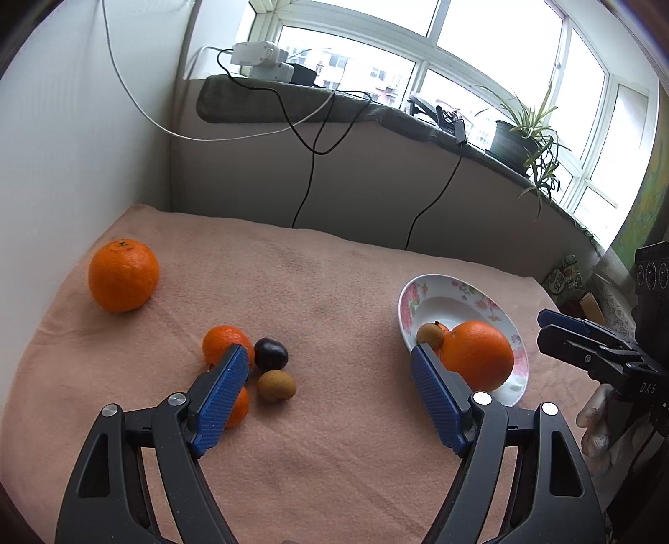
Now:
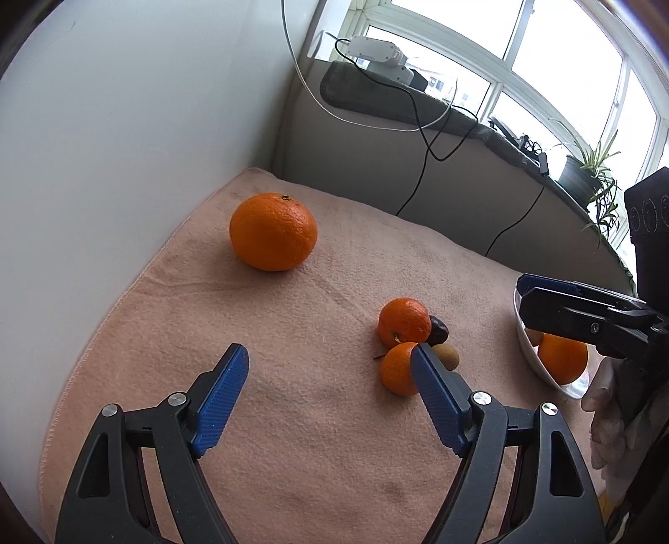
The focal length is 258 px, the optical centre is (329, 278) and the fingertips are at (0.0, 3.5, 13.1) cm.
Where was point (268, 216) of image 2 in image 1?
[103, 267]
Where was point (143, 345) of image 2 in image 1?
[42, 385]
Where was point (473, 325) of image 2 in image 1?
[343, 337]
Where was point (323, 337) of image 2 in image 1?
[154, 370]
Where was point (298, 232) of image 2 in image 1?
[126, 276]
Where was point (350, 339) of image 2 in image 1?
[177, 371]
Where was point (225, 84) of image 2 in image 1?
[76, 148]
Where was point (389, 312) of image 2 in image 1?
[208, 343]
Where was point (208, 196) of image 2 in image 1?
[90, 247]
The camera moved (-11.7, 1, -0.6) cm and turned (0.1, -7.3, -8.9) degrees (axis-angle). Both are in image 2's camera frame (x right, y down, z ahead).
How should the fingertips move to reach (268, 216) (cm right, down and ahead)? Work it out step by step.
Match in image 1: (103, 267)
Lens distortion: too large to triangulate
Depth ≈ 17.9 cm
Right of the camera ≈ -4.4 cm
Down from the camera ≈ -4.5 cm
Offset = (right, down, depth) - fingertips = (-4.4, -4.5, 17.9) - (0.0, 3.5, 13.1) = (-4.4, -8.0, 4.8) cm
If I closed now, would that point be between the fingertips? no
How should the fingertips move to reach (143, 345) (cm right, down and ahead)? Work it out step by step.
Match in image 1: (42, 385)
Lens distortion: too large to triangulate
Depth ≈ 12.4 cm
Right of the camera ≈ -11.4 cm
Down from the camera ≈ 4.1 cm
Offset = (right, down, depth) - fingertips = (-11.4, 4.1, 12.4) - (0.0, 3.5, 13.1) = (-11.4, 0.6, -0.7) cm
If I closed now, would that point be between the fingertips? no
